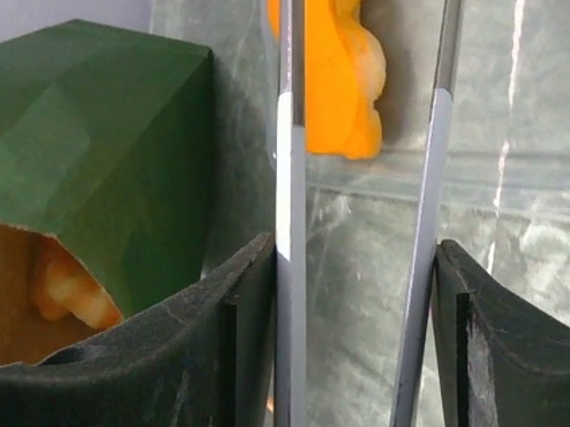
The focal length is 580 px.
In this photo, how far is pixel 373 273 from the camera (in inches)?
12.26

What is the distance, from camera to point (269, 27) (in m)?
0.385

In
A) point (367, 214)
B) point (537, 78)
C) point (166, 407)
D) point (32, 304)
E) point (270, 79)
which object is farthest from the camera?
point (32, 304)

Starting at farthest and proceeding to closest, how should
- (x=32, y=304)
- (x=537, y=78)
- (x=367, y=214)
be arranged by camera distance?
(x=32, y=304) > (x=367, y=214) > (x=537, y=78)

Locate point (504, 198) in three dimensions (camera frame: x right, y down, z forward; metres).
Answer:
(0.087, -0.006, 0.221)

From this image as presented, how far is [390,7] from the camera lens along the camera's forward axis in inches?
10.64

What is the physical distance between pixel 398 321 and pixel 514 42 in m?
0.151

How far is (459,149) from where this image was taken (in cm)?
24.1

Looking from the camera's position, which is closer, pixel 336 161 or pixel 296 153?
pixel 296 153

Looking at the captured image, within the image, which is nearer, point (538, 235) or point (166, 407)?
point (166, 407)

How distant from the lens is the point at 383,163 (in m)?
0.290

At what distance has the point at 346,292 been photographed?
0.337 metres

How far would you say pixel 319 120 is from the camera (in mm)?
279

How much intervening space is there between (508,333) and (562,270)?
0.139 meters

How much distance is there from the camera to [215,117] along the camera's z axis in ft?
1.607

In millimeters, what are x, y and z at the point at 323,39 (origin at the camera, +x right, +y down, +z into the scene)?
(18, -80, 265)

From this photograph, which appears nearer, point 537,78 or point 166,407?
point 166,407

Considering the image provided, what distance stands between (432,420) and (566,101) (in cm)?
16.8

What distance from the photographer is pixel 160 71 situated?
421 millimetres

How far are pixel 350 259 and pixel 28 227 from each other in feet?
0.522

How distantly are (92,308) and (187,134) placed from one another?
14.4 cm

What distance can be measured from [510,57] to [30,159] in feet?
0.727

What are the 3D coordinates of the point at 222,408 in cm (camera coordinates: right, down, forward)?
(-0.9, 3.1, 9.6)
